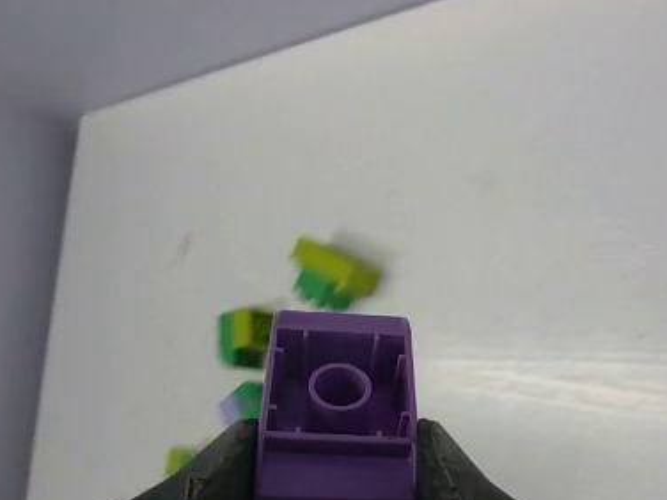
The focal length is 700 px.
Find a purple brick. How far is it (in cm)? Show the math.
Location: (334, 497)
Endpoints: (259, 433), (415, 439)
Size in the image = √((415 - 259)² + (439 - 433)²) = 156 px
Actual size ≈ 3.0 cm
Depth = focal length × actual size / size in the image = 700 × 3.0 / 156 = 13.5 cm
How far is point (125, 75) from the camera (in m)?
0.714
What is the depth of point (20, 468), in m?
0.849
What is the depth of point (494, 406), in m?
0.440
